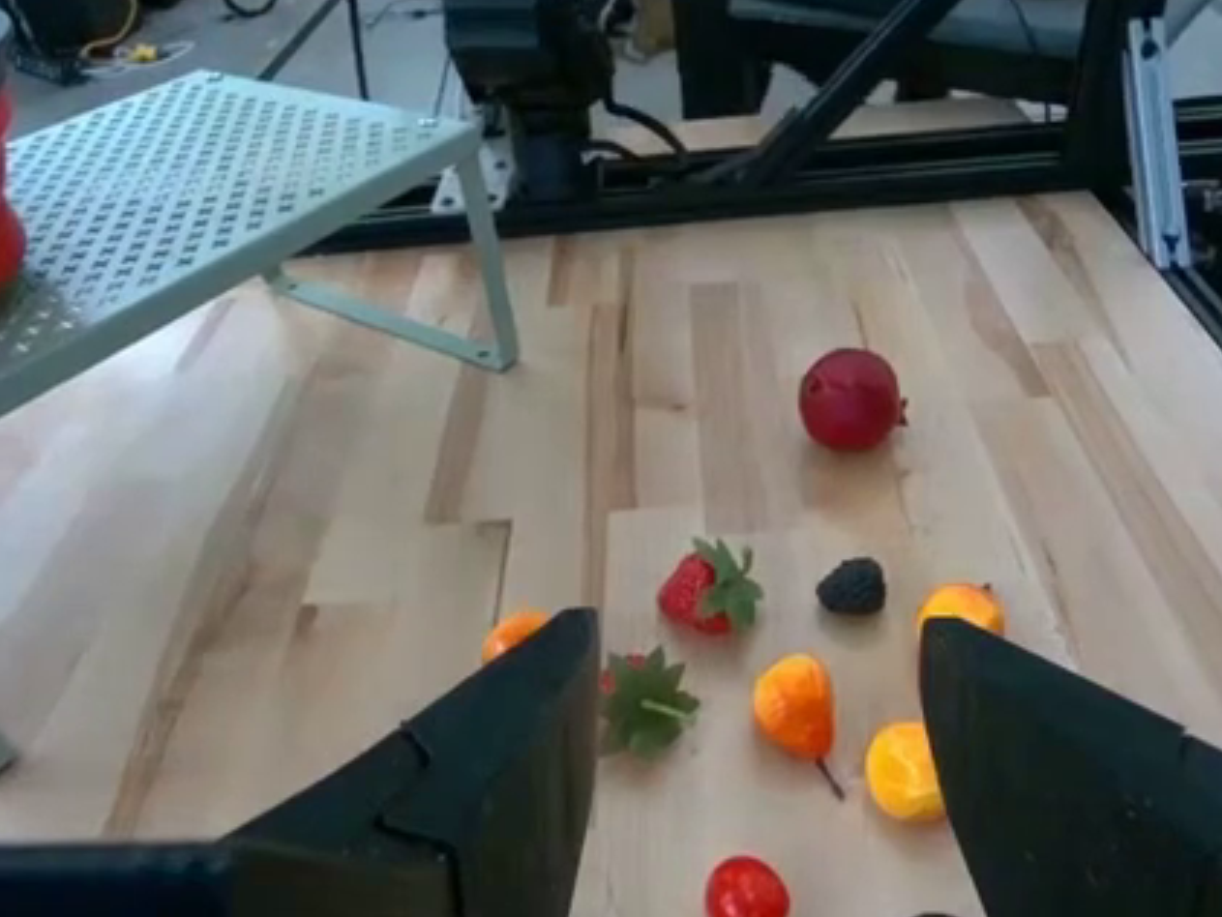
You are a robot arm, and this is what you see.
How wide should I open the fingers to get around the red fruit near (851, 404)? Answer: 46 mm.
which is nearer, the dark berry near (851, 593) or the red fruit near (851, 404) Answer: The dark berry.
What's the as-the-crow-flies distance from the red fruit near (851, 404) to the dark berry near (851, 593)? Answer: 99 mm.
